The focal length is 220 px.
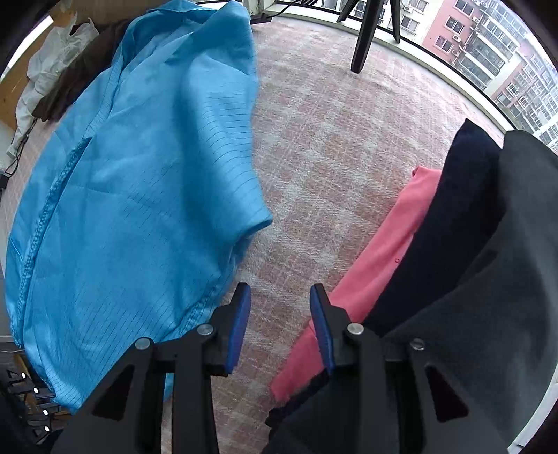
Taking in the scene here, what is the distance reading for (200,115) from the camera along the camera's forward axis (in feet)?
0.495

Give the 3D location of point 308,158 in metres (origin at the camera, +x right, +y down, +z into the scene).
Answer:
(0.024, -0.062, 0.170)

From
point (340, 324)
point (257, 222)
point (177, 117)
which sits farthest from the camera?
point (177, 117)

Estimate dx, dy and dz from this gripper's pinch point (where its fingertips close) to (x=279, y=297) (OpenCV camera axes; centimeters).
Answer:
(-0.1, 0.8, 1.7)

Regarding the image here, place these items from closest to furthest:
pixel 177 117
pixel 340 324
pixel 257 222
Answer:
pixel 340 324 < pixel 257 222 < pixel 177 117

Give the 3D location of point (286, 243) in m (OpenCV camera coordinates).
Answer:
(0.005, 0.008, 0.154)

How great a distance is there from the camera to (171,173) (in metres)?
0.161

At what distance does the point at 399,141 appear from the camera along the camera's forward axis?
176 mm

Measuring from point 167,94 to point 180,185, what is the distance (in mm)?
126

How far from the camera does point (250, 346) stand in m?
0.138

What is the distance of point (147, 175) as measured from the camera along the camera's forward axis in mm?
157

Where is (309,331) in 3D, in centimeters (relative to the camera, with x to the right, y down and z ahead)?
(2.1, 6.9, 13.8)

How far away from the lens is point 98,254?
0.136m

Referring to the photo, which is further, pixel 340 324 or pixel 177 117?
pixel 177 117

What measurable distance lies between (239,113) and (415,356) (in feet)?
0.650

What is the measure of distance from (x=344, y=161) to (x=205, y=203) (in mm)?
117

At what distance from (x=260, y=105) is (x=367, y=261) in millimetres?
169

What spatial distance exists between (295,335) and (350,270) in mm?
61

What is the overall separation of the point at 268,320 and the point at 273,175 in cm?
10.9

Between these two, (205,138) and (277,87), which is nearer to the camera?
(205,138)

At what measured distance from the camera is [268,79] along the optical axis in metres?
0.193

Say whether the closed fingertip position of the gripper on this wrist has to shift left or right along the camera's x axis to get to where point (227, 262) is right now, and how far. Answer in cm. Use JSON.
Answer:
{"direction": "left", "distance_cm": 3.5}

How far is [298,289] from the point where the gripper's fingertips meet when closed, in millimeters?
22

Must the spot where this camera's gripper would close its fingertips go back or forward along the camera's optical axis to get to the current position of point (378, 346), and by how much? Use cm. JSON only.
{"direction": "back", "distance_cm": 6.6}

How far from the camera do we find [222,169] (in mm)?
137

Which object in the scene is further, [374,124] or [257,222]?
[374,124]

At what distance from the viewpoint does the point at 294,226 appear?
0.516ft
